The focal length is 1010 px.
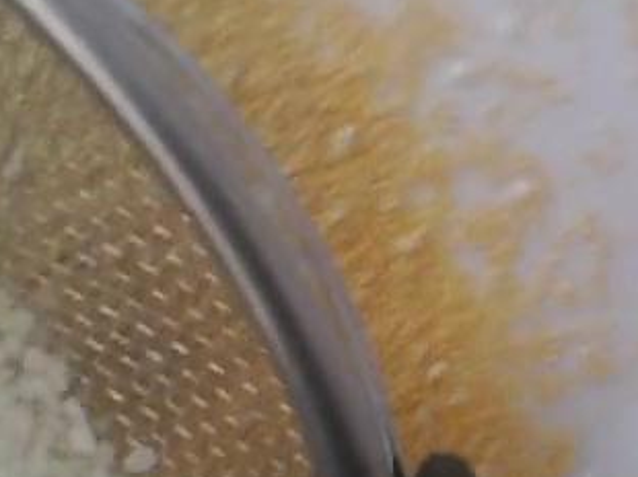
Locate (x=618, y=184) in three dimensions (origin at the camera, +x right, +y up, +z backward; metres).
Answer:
(0.051, 0.009, -0.169)

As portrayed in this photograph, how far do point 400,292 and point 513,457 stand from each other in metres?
0.036

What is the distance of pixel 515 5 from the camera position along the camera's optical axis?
167mm

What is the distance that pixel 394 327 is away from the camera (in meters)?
0.177

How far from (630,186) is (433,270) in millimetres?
36

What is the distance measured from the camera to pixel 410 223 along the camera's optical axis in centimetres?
17.4

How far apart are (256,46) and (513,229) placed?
53mm

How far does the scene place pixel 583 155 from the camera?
0.169m

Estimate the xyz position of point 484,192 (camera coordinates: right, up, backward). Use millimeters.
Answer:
(28, 8, -172)

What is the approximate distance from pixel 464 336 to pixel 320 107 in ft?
0.153

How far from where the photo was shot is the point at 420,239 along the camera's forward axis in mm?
174

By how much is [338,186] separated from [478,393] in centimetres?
4.4

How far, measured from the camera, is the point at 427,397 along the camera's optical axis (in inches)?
7.04

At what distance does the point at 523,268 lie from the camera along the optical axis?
173 millimetres

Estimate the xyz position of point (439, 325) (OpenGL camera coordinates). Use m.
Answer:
(0.021, -0.015, -0.176)

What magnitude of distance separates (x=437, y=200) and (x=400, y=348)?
1.06 inches

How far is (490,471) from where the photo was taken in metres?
0.179

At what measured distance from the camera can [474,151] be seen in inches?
6.74
